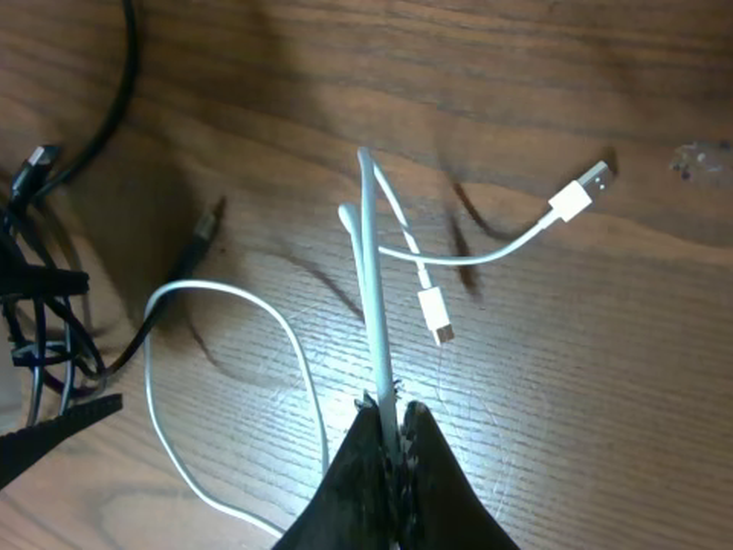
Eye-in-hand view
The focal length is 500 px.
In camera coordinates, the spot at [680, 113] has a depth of 0.188 m.
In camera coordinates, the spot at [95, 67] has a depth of 0.265 m.
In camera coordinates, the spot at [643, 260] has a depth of 0.200 m.
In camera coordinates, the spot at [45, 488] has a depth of 0.326 m.
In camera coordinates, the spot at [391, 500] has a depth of 0.076 m.
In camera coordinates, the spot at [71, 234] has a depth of 0.287 m.
